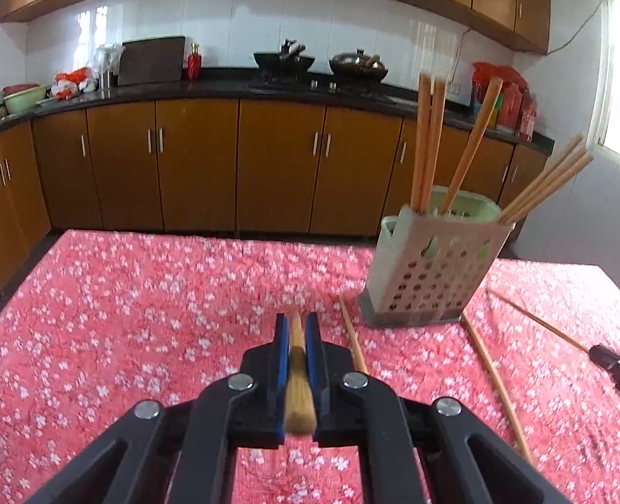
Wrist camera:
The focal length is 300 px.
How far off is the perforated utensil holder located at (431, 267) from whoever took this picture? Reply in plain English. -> Seen from the camera, the perforated utensil holder located at (431, 267) lies at a depth of 11.0 inches.
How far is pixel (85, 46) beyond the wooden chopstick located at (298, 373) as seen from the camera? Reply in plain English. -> Behind the wooden chopstick located at (298, 373), at a greater camera distance, sits pixel (85, 46), by 43.8 inches.
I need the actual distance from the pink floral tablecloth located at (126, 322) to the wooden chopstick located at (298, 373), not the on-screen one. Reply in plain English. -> The Euclidean distance from the pink floral tablecloth located at (126, 322) to the wooden chopstick located at (298, 373) measures 10.5 inches.
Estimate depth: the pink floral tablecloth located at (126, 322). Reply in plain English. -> The camera sees the pink floral tablecloth located at (126, 322) at a depth of 10.6 inches.
